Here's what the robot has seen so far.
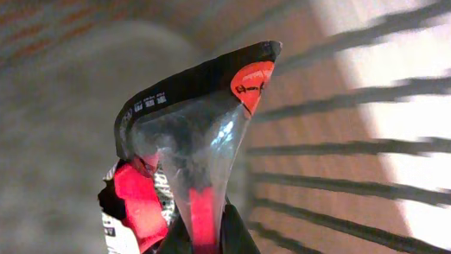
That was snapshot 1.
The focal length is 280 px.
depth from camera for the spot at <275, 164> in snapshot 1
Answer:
274 mm
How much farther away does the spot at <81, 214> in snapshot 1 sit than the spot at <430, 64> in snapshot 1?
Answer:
83 mm
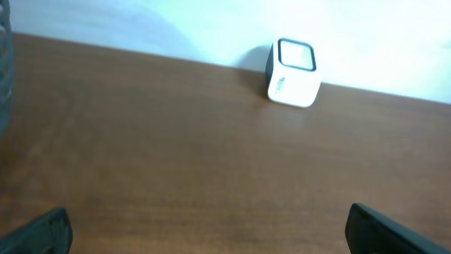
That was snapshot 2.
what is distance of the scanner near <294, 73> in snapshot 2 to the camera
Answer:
509 mm
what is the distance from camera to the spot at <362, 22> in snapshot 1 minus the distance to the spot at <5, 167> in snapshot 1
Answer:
-48 mm
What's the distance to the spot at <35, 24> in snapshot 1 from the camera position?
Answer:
168 mm
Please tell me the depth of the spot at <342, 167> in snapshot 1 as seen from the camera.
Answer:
214 mm
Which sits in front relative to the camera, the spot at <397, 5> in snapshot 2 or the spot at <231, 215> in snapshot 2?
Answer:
the spot at <231, 215> in snapshot 2
